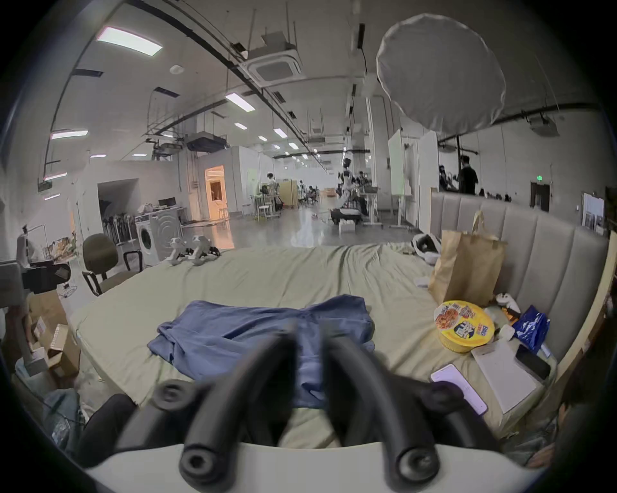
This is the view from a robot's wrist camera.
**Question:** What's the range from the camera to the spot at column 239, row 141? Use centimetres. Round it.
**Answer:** Relative to the camera, the spot at column 239, row 141 sits at a depth of 676 cm.

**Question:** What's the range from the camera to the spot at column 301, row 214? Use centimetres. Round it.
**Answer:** Relative to the camera, the spot at column 301, row 214 sits at a depth of 596 cm.

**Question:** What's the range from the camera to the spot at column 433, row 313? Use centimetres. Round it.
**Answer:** Relative to the camera, the spot at column 433, row 313 sits at a depth of 47 cm.

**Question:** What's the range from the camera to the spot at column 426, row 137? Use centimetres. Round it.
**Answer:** Relative to the camera, the spot at column 426, row 137 sits at a depth of 221 cm.

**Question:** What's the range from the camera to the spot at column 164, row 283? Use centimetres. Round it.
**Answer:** Relative to the camera, the spot at column 164, row 283 sits at a depth of 76 cm.

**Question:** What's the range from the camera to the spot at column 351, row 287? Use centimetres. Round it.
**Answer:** Relative to the camera, the spot at column 351, row 287 sits at a depth of 68 cm.

